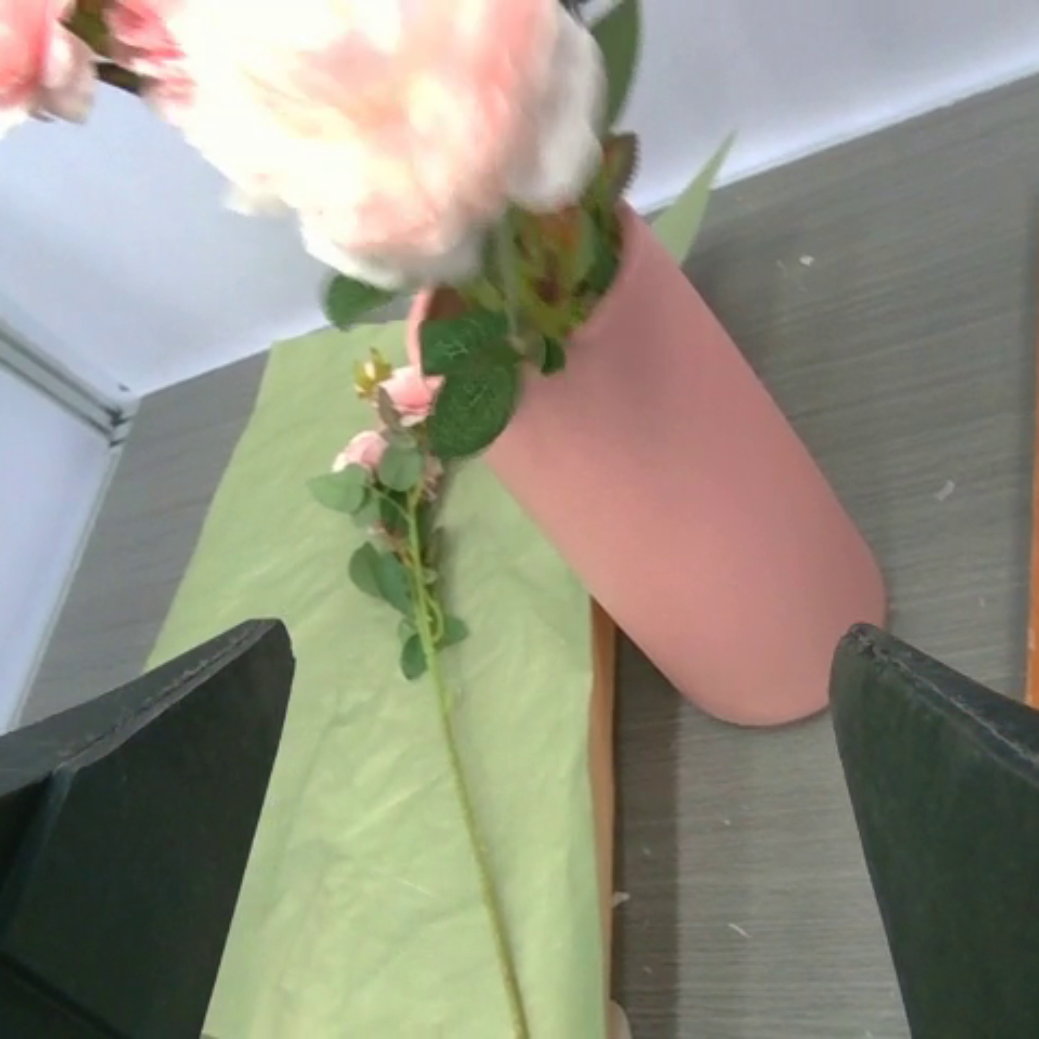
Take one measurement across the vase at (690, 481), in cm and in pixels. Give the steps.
Actual span ~ 10.1 cm
Edges: (575, 571), (780, 412)
Span in pixels = sqrt((780 - 575)**2 + (571 - 412)**2) = 259 px
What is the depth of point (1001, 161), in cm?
59.0
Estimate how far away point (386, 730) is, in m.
0.60
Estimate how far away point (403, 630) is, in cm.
62.5
